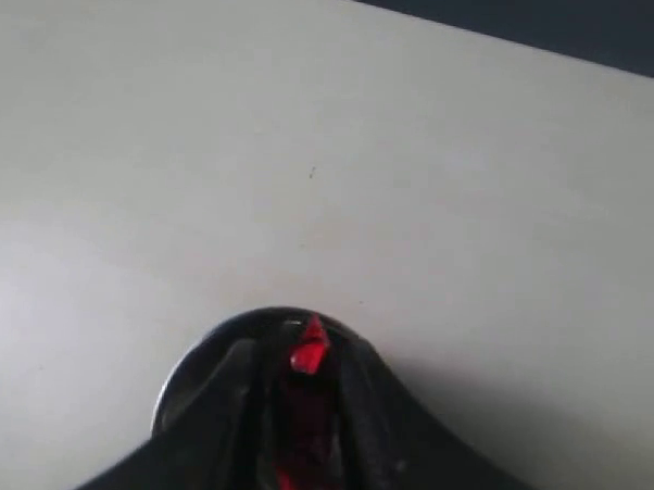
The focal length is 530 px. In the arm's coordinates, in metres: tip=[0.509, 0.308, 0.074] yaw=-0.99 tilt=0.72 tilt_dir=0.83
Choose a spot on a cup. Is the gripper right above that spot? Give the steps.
Cup: at (189, 371)
Where the gripper would land: (302, 376)
Offset right in the image ≈ -0.034 m
Offset up in the image ≈ 0.003 m
Image right, in the arm's axes = (cos(yaw), sin(yaw)) = (cos(-0.99), sin(-0.99)) = (0.549, -0.836)
Image up, in the arm's axes = (-sin(yaw), cos(yaw)) = (0.836, 0.549)
Move = offset right · image right + offset up · image up = -0.034 · (0.549, -0.836) + 0.003 · (0.836, 0.549) = (-0.016, 0.030) m
New position = tip + move = (0.509, 0.308) + (-0.016, 0.030) = (0.493, 0.338) m
Distance to move = √((-0.016)² + 0.030²) = 0.034 m
Lined up (within 0.02 m)? 0.034 ≥ 0.02, so no
